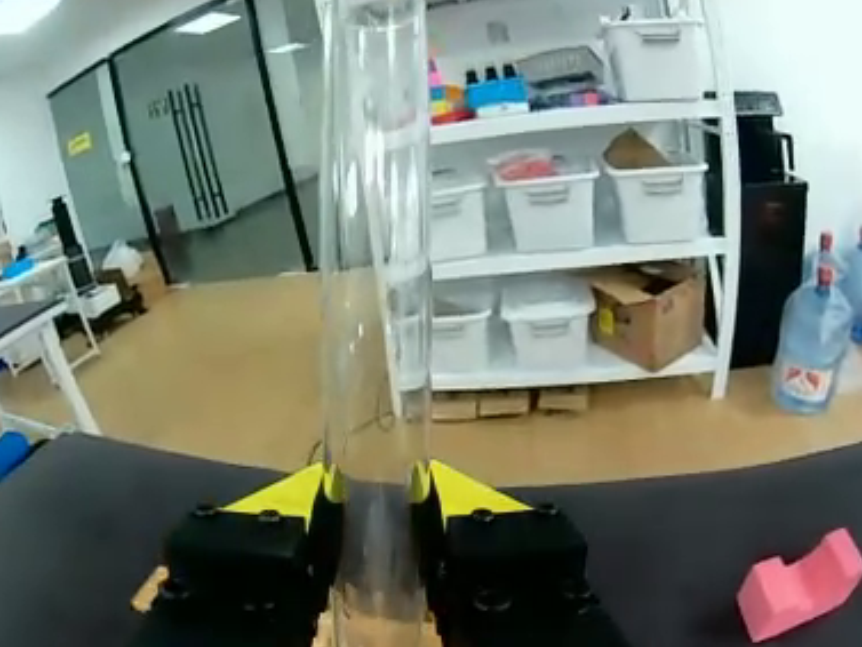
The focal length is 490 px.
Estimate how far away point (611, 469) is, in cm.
127.3
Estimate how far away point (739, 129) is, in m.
1.333
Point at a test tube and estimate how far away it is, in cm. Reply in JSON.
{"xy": [371, 332], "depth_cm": 9.4}
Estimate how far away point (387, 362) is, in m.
0.094
